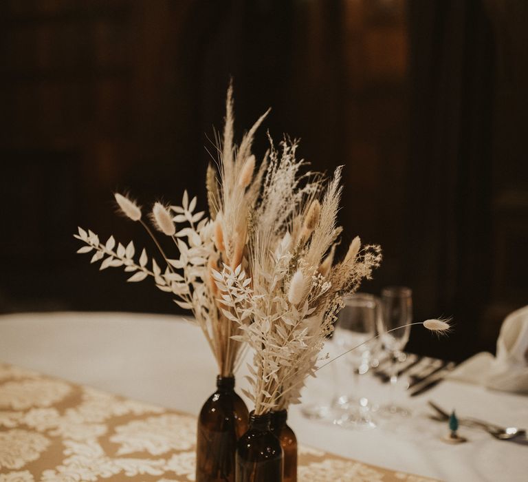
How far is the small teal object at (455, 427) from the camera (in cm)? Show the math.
Edge pixels: (452, 411), (464, 442)
Real size: about 5.9 cm
Apparent size = sqrt((464 - 452)^2 + (442 - 411)^2) = 33 px
Focal length: about 630 px
Depth = focal length * real size / apparent size = 630 * 5.9 / 33 = 112.6 cm
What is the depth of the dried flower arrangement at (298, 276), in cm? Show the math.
Edge pixels: (339, 181), (244, 392)
Real size: about 27.7 cm
Apparent size = sqrt((339 - 244)^2 + (392 - 181)^2) = 231 px
Depth = focal length * real size / apparent size = 630 * 27.7 / 231 = 75.5 cm
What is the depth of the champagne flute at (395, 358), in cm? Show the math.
Edge pixels: (394, 287), (394, 415)
Real size: about 25.3 cm
Apparent size = 415 - 287 = 128 px
Depth = focal length * real size / apparent size = 630 * 25.3 / 128 = 124.5 cm
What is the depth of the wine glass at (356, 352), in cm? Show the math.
Edge pixels: (355, 294), (352, 425)
Real size: about 24.8 cm
Apparent size = sqrt((355 - 352)^2 + (425 - 294)^2) = 131 px
Depth = focal length * real size / apparent size = 630 * 24.8 / 131 = 119.3 cm
